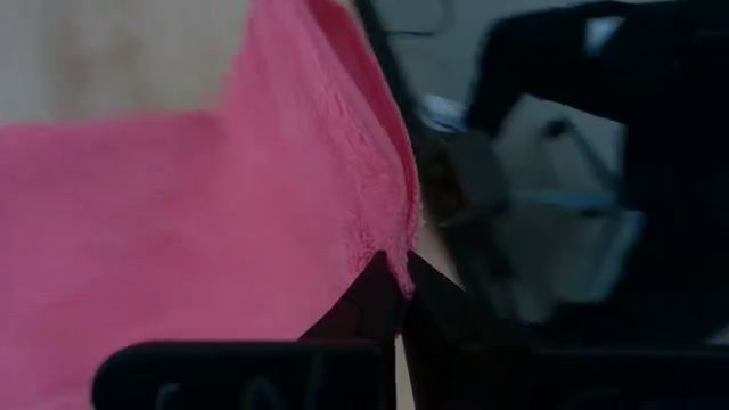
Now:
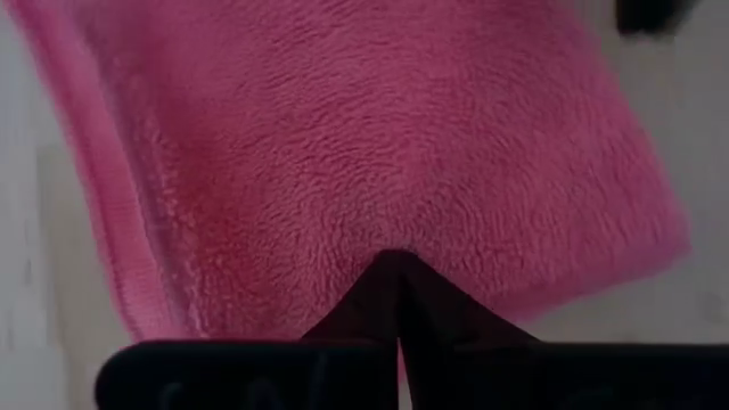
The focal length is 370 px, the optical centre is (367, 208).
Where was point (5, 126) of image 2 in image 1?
out of view
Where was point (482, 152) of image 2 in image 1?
[161, 260]
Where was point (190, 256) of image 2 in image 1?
out of view
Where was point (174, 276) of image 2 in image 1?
out of view
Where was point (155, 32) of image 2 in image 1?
out of view
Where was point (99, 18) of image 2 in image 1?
out of view
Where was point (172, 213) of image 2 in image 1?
out of view
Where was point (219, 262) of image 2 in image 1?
out of view
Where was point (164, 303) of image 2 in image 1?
out of view
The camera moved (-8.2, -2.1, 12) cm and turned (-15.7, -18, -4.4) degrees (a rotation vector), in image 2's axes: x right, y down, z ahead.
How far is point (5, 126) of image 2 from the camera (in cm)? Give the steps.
Match in image 1: out of view, so can't triangulate
Depth by eye: about 13.9 cm
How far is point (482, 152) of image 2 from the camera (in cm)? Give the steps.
Match in image 1: (161, 260)
Lens distortion: small
Corrected for the turn = (161, 260) rotated by (15.7, 18, 4.4) degrees = (295, 147)
Shift in x = 295 - 482 = -187 px
Pixels from centre = 295 - 367 = -72 px
Depth = (focal length * move right - pixels from centre * move ahead) / shift = (370 * (-8.2) - (-72) * 12) / (-187) = (-3034 - (-864)) / (-187) = -2170 / (-187) = 11.6 cm
